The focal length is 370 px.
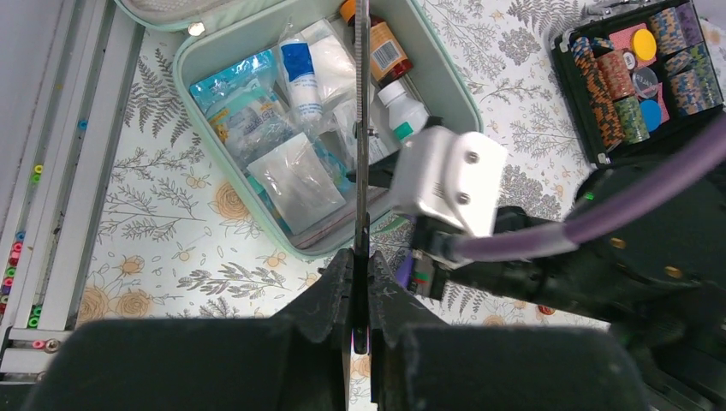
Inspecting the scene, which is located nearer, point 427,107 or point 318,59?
point 318,59

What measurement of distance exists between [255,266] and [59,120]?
24.6cm

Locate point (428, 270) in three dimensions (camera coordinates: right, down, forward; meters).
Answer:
(0.035, 0.034, 0.204)

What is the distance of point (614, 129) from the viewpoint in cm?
52.5

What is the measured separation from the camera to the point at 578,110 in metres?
0.538

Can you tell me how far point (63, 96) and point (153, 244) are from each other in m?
0.177

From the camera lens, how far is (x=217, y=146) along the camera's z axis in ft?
1.045

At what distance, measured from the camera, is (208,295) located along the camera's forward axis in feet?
1.243

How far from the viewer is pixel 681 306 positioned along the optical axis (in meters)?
0.170

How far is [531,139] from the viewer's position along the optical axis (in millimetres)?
526

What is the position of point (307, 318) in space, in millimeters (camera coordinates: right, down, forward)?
(-12, 23, 78)

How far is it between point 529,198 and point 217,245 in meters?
0.412

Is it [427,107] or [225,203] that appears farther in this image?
[427,107]

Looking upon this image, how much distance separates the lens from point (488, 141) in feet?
0.552

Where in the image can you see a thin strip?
(360, 128)

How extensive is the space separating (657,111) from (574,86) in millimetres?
166

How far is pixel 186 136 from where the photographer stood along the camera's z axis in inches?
14.98

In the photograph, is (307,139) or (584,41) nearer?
(307,139)
